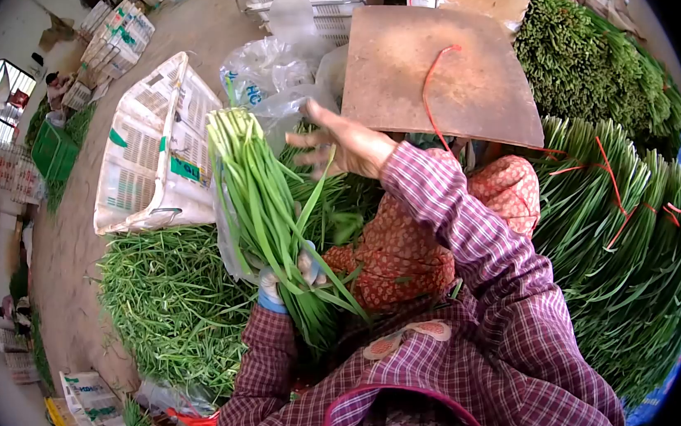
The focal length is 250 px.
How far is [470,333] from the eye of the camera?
0.266 meters

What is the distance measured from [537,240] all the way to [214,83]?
146.4 cm

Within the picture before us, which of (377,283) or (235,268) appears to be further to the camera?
(235,268)

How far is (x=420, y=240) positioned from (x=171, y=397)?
3.166ft

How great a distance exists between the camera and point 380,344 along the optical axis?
0.918 ft

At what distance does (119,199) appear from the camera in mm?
765

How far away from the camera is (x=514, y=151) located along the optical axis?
61.7 centimetres

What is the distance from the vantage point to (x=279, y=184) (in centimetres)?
31.2

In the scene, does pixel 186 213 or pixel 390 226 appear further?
pixel 186 213

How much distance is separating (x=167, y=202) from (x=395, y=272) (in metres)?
0.637

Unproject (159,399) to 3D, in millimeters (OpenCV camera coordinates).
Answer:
(-630, 675, 539)

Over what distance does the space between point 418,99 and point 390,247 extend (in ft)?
0.919

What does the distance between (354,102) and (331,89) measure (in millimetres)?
317

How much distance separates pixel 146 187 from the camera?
90.1 centimetres

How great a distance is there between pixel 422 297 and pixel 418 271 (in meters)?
0.047

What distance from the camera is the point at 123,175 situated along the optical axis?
2.630 feet

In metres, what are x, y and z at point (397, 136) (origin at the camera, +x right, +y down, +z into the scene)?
(0.154, -0.203, 0.641)

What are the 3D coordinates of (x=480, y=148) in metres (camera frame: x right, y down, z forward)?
(0.456, -0.206, 0.714)

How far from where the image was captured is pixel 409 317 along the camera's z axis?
379 millimetres

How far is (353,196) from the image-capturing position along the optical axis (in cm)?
69.4
